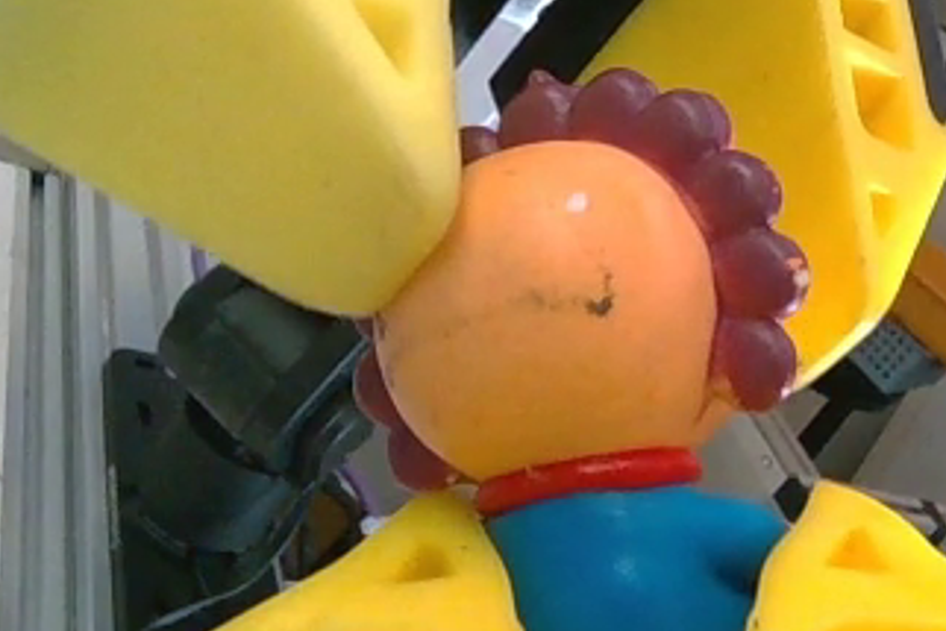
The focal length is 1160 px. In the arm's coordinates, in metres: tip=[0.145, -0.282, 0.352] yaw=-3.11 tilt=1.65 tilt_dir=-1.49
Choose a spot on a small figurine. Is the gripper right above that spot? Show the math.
Small figurine: pixel (565, 309)
Spot straight below the gripper: (640, 574)
Gap right in the image ≈ -0.019 m
Gap up in the image ≈ -0.005 m (as if seen from straight overhead; perspective puts the point's pixel above the landing spot)
Image right, in the arm's axes = (cos(yaw), sin(yaw)) = (cos(-3.11), sin(-3.11)) = (-1.000, -0.032)
Image up, in the arm's axes = (-sin(yaw), cos(yaw)) = (0.032, -1.000)
Move = gap right × image right + gap up × image up = -0.019 × (-1.000, -0.032) + (-0.005) × (0.032, -1.000) = (0.019, 0.006) m
New position = tip + move = (0.145, -0.282) + (0.019, 0.006) = (0.164, -0.276) m
Length of the move = √(0.019² + 0.006²) = 0.01992 m
Lined up (within 0.02 m)? 0.01992 < 0.02, so yes
